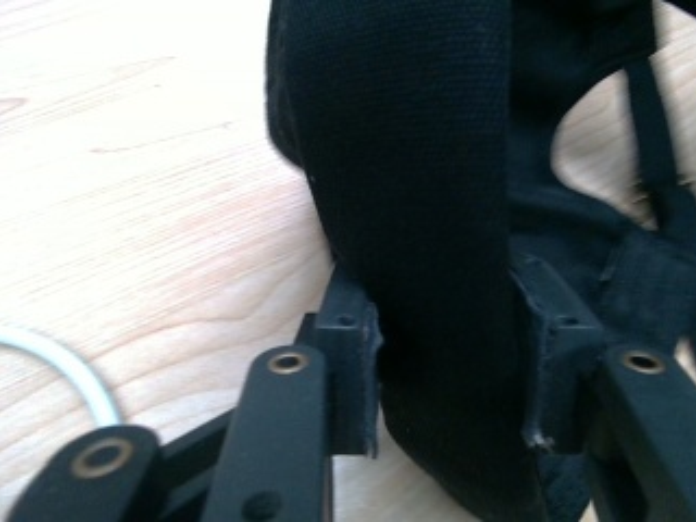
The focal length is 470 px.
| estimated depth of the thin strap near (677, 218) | 18 cm. |
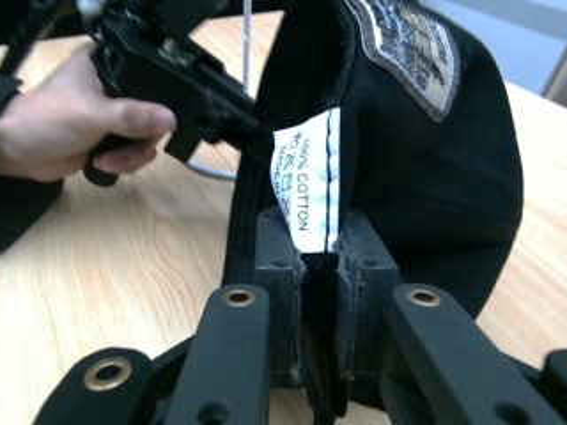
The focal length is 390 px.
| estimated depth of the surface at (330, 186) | 9 cm. |
